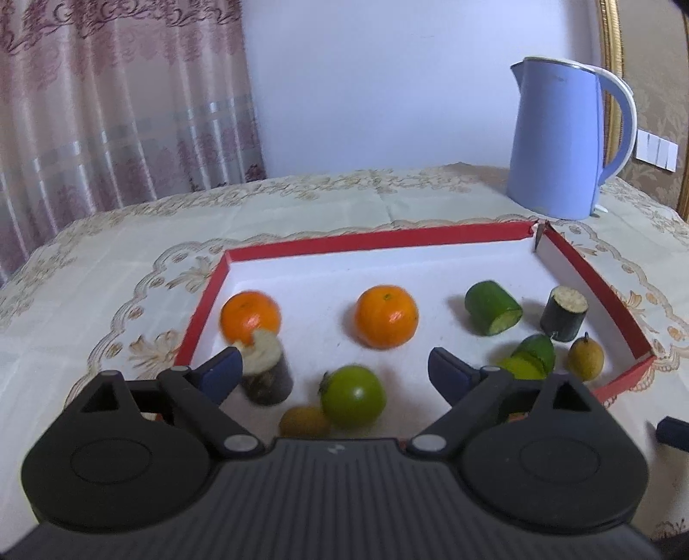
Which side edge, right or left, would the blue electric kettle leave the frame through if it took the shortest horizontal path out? right
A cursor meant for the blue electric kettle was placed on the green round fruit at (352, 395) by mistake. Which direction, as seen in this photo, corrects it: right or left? right
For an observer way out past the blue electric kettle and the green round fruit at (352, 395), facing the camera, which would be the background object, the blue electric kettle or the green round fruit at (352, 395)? the green round fruit
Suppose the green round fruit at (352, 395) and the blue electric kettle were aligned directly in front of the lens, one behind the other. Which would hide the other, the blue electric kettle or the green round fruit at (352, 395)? the green round fruit
